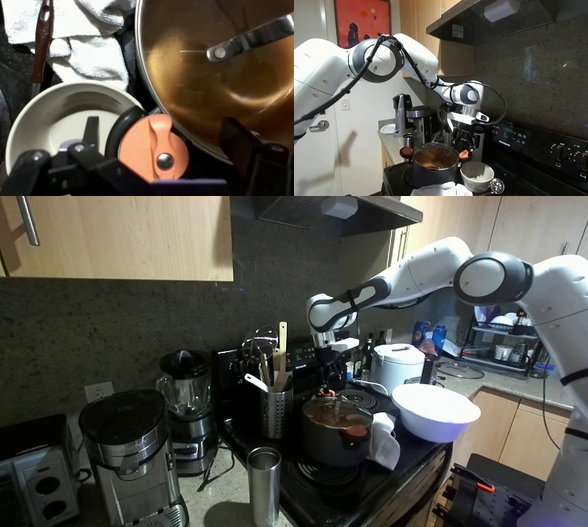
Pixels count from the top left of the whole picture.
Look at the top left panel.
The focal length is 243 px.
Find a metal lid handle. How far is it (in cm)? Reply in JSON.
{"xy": [269, 32], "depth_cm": 16.7}
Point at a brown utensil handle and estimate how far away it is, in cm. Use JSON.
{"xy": [44, 39], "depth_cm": 27.5}
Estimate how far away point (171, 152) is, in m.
0.17
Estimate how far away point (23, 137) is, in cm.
25.2
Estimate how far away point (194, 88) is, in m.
0.29
